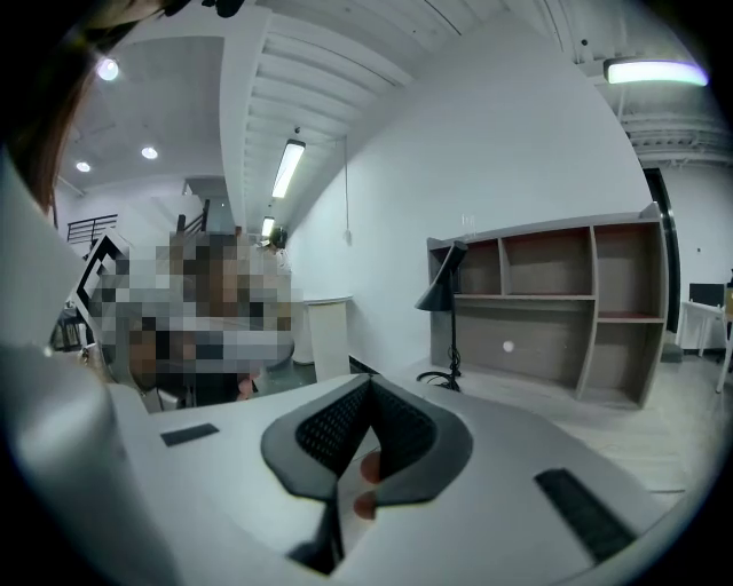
The spot at x=277, y=216 has a depth from the camera of 3475 mm.
From where the picture was taken, the lamp at pixel x=440, y=294 is about 563 mm away.
Measured point to point, the lamp at pixel x=440, y=294 and the spot at x=349, y=153 are 1821 mm apart.
Along the depth axis, the spot at x=325, y=337 lies beyond the spot at x=519, y=253 by 649 mm.
Between the spot at x=363, y=339 and the spot at x=406, y=363, the one lying at greater depth is the spot at x=363, y=339.
Of the spot at x=399, y=324 and the spot at x=349, y=153, the one sitting further away is the spot at x=349, y=153.
The direct distance between the spot at x=277, y=216 and the spot at x=363, y=339 works out to 3552 mm.
